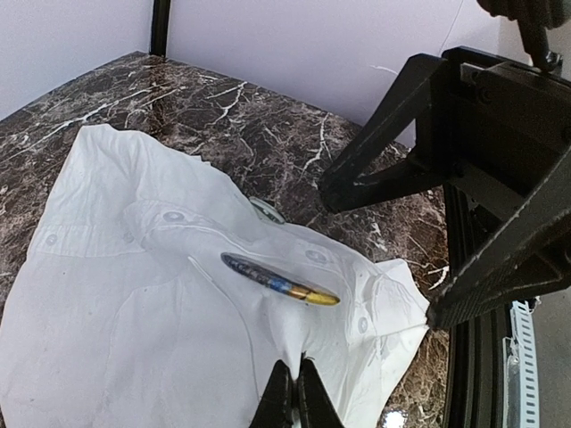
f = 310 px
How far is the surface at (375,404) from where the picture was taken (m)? I'd estimate 0.196 m.
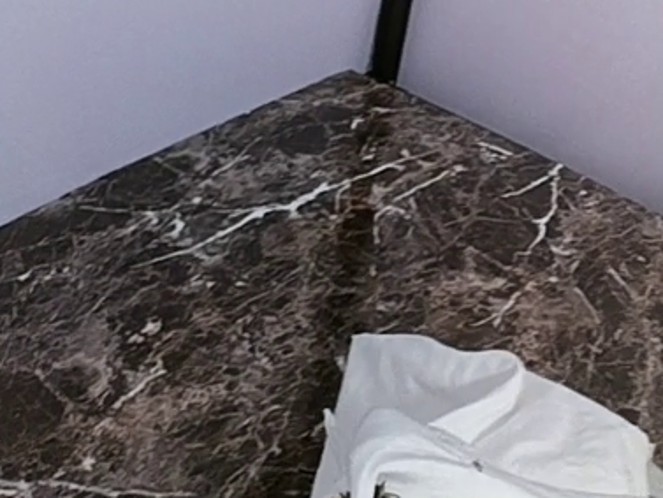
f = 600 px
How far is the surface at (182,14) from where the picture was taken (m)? I'd estimate 0.492 m.
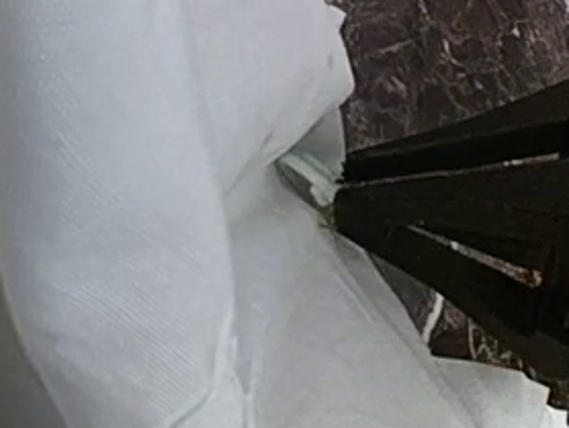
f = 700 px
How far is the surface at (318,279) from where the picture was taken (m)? I'd estimate 0.181 m.
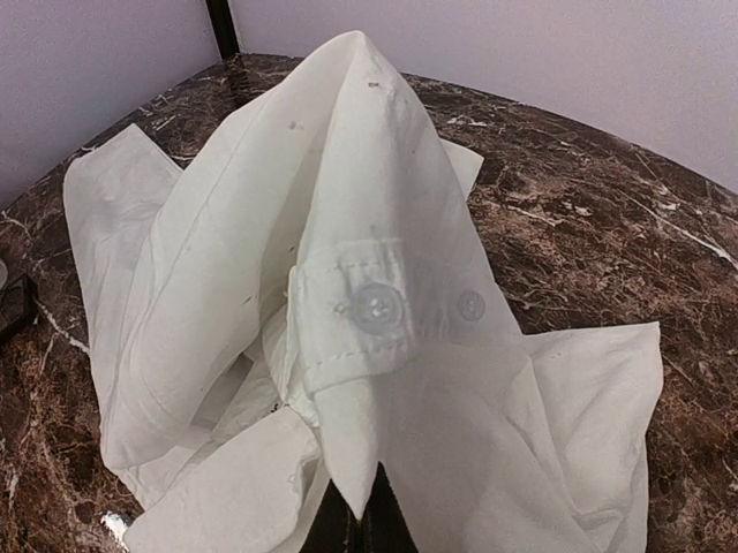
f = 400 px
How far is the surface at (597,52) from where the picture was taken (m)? I'd estimate 0.324 m.
